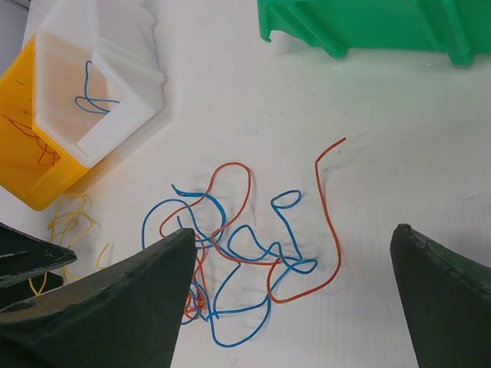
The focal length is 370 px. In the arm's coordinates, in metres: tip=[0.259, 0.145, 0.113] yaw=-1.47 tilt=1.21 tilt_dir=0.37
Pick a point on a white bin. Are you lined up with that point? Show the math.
White bin: pixel (94, 33)
Where the gripper would land, going straight down: (387, 249)
Error right in the image ≈ -0.238 m
Error up in the image ≈ 0.206 m
Image right, in the arm's axes = (cos(yaw), sin(yaw)) = (cos(-1.47), sin(-1.47)) = (0.101, -0.995)
Image up, in the arm's axes = (-sin(yaw), cos(yaw)) = (0.995, 0.101)
Move = error right × image right + error up × image up = -0.238 × (0.101, -0.995) + 0.206 × (0.995, 0.101) = (0.181, 0.258) m
Goal = tip + move = (0.259, 0.145) + (0.181, 0.258) = (0.440, 0.403) m
Distance to move = √(0.181² + 0.258²) = 0.315 m
Lined up (within 0.02 m)? 0.315 ≥ 0.02, so no
